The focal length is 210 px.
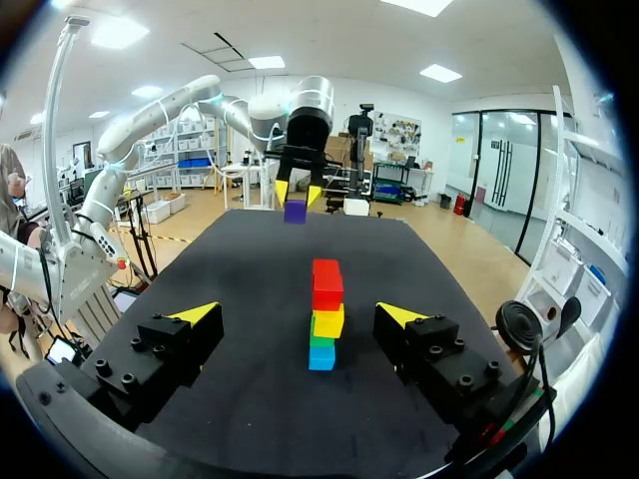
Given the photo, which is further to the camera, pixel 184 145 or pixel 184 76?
pixel 184 145

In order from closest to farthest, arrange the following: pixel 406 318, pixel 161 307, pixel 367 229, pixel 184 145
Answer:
pixel 406 318 → pixel 161 307 → pixel 367 229 → pixel 184 145

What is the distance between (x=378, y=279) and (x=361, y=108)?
2.551m

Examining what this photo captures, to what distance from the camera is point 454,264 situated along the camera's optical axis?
1.866 m

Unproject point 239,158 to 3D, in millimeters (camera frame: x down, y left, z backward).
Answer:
(-1603, 1433, -4197)

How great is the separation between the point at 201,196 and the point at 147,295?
3.923m

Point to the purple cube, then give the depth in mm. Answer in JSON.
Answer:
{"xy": [295, 210], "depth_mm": 297}

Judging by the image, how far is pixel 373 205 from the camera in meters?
3.699

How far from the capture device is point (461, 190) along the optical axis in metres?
3.714

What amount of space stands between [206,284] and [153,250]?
206.2cm

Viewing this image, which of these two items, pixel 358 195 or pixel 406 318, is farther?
pixel 358 195

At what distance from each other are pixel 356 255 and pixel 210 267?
13.62 inches

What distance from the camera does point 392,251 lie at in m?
0.532

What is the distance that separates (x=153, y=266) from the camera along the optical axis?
52.16 inches

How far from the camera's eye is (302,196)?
4.027m

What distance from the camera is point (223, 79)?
137.83 inches

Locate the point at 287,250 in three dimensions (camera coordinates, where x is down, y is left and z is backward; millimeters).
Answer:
(45, 46, -515)

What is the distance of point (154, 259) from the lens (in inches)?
67.15
